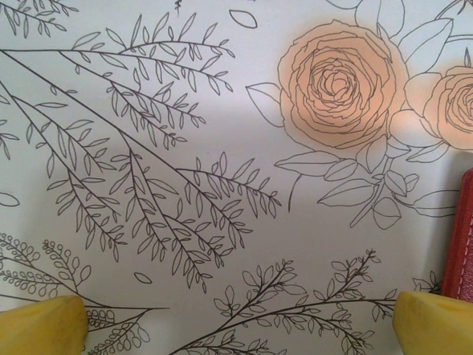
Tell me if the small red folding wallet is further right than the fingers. yes
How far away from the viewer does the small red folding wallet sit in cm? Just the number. 9.1
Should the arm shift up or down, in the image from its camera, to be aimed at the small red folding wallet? up
